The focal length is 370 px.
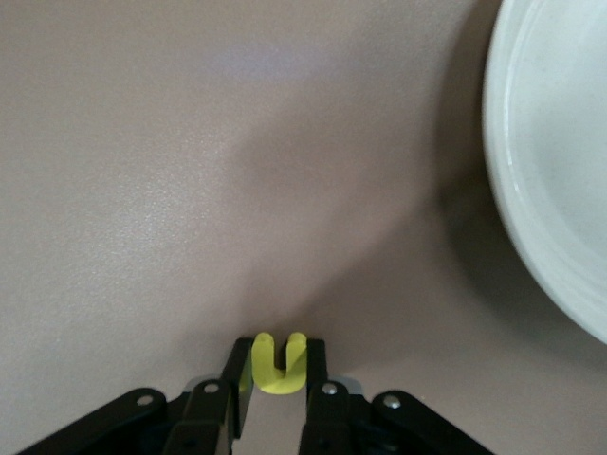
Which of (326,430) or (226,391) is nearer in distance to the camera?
(326,430)

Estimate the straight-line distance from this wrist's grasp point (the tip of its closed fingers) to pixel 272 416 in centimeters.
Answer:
2.4

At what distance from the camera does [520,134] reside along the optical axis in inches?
5.26

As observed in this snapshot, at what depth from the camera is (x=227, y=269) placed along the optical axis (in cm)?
15.3

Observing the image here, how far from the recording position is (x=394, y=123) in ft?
0.47

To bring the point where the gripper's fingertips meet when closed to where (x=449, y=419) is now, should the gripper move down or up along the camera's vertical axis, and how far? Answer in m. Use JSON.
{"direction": "down", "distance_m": 0.025}

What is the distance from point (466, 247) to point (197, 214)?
4.35 inches

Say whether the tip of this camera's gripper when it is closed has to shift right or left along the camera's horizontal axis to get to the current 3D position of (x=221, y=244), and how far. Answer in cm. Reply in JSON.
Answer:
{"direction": "left", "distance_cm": 2.4}

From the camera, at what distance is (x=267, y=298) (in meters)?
0.15

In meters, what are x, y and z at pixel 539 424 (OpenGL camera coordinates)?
(0.104, -0.087, -0.162)

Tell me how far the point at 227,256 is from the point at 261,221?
0.067 feet

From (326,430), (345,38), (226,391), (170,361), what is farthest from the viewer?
(170,361)

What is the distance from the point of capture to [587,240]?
141mm

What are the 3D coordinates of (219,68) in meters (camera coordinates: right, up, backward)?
(-0.033, 0.062, -0.141)

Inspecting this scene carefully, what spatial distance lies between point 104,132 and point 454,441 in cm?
15.9

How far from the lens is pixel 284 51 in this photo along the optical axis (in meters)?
0.14

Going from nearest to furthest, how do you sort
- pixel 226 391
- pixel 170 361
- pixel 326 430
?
pixel 326 430 → pixel 226 391 → pixel 170 361

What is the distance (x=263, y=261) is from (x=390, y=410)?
7.4cm

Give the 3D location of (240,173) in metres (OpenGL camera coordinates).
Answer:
(-0.026, 0.022, -0.147)

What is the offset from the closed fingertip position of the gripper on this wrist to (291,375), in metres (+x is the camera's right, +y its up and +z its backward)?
(0.005, 0.000, 0.015)

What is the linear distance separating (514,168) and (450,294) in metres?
0.06

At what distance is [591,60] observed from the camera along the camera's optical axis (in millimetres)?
133

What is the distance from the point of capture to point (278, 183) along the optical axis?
0.15 metres

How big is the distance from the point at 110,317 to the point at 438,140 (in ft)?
0.51

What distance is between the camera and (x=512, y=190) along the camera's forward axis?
0.13m

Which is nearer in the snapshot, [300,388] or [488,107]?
[488,107]

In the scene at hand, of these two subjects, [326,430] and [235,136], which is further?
[235,136]
